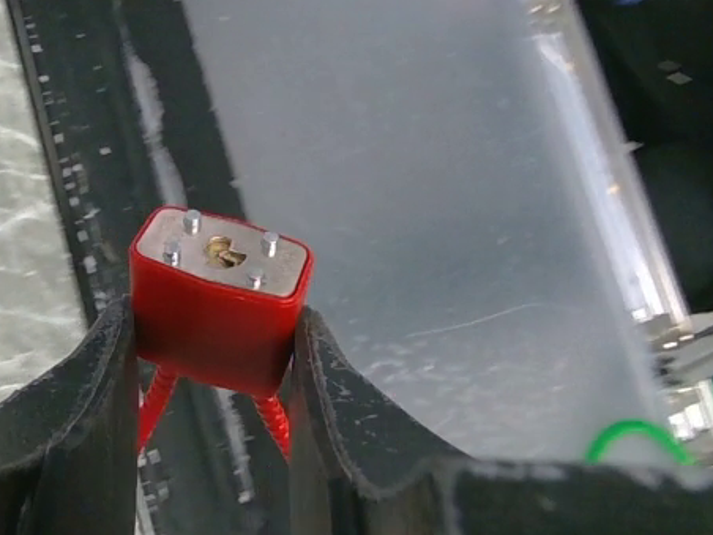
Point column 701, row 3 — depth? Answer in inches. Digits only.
35.9
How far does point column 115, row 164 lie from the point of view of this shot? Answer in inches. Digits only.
16.6
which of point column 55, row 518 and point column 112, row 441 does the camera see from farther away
point column 112, row 441
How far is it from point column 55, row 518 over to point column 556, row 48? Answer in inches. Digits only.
29.5
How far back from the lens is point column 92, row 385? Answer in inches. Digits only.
3.6
